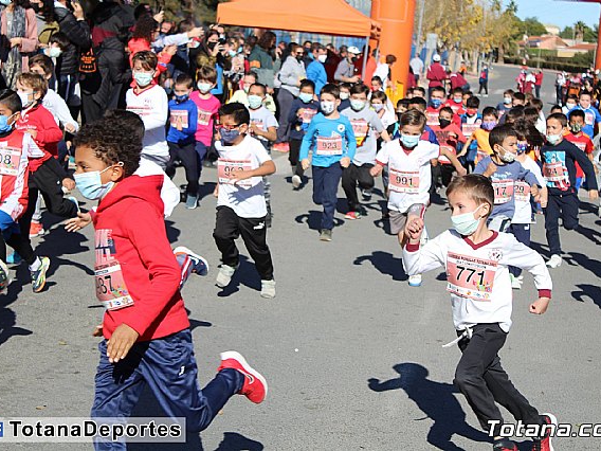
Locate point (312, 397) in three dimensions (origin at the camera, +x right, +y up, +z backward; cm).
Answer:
(8, -116, -608)

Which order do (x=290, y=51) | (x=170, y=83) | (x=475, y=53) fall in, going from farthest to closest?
(x=475, y=53) → (x=290, y=51) → (x=170, y=83)

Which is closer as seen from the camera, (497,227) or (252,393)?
(252,393)

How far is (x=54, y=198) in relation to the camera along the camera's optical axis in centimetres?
880

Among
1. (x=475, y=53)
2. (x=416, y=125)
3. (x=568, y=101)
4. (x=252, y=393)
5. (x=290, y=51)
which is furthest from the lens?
(x=475, y=53)

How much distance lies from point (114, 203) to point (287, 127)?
14912 mm

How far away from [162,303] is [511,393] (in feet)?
7.32

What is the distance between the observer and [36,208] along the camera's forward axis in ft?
33.4

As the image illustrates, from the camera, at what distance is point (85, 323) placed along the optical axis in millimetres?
7370

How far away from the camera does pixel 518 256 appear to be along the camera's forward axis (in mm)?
5365

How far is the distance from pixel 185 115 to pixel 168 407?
855 cm

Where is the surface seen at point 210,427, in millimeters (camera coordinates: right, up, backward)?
(-547, -1220, -5470)

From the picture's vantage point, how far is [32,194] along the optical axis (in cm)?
894

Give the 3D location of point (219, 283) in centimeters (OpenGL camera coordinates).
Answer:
(-77, -55, -862)

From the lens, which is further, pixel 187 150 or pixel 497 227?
pixel 187 150

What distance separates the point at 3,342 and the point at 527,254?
154 inches

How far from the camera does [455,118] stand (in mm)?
15494

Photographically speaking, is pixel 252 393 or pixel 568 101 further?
pixel 568 101

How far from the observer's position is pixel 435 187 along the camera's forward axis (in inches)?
581

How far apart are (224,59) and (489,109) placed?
6.68 m

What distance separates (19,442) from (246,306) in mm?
3391

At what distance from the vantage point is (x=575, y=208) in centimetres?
1097

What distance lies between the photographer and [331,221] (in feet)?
37.6
